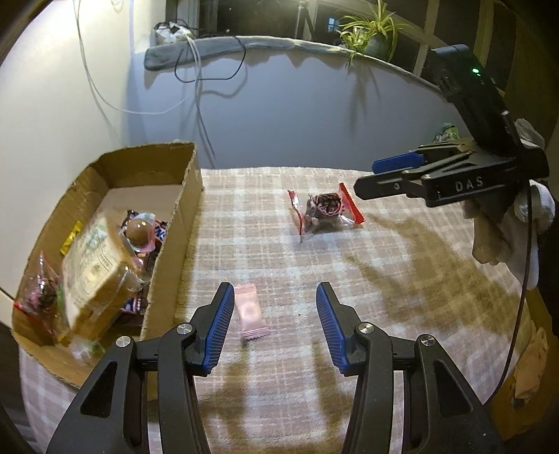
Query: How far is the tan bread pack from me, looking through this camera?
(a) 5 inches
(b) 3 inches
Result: a
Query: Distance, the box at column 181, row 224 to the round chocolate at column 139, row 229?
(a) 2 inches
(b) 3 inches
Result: a
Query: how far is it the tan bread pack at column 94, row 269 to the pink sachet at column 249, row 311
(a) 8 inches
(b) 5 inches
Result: b
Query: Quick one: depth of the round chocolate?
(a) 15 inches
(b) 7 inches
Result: b
